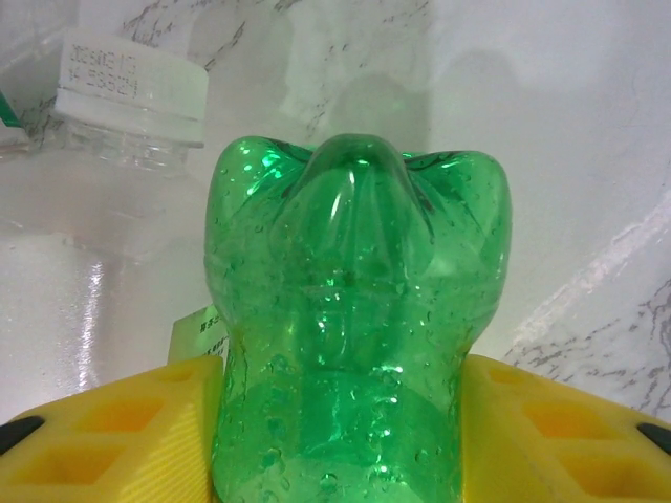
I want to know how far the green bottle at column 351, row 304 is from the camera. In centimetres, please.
7 cm
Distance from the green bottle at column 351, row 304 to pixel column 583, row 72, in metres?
0.08 m
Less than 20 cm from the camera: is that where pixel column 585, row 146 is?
Yes
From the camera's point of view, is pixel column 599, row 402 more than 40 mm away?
Yes
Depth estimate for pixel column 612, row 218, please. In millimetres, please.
103 mm
